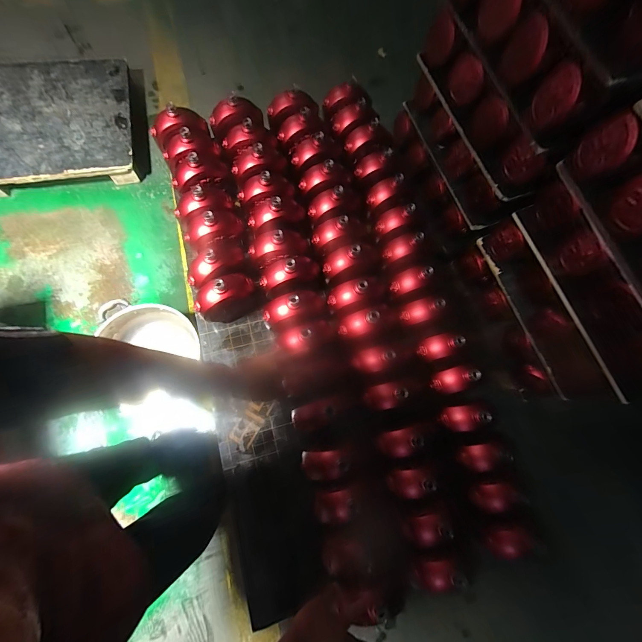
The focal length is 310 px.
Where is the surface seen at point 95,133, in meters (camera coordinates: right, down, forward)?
(-0.895, -0.746, 1.224)

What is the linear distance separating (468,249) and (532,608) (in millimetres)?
1252

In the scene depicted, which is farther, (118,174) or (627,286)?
(118,174)

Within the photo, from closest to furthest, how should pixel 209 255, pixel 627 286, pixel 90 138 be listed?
pixel 209 255
pixel 627 286
pixel 90 138

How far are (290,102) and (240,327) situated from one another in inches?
23.38

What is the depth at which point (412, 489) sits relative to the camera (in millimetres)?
604

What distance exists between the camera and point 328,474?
0.59 metres

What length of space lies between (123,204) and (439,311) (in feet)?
4.67

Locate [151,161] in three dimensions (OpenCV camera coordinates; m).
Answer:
(-0.731, -0.687, 1.329)

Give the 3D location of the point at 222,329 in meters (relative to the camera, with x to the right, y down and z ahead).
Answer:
(-0.246, 0.021, 0.766)

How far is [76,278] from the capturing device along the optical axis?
119.1 cm

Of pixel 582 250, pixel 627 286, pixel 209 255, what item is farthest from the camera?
pixel 582 250

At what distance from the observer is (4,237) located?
3.969ft

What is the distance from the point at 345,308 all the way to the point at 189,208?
43.4cm

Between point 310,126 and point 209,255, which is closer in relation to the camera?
point 209,255

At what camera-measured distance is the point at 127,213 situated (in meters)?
1.31

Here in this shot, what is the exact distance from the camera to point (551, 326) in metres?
0.95

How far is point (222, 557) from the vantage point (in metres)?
1.01

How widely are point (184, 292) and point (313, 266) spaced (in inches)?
28.71

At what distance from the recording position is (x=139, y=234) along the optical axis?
4.236 ft

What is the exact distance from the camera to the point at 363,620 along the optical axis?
539mm

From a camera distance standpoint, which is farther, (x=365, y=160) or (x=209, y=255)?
(x=365, y=160)

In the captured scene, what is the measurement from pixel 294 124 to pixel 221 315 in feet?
1.73
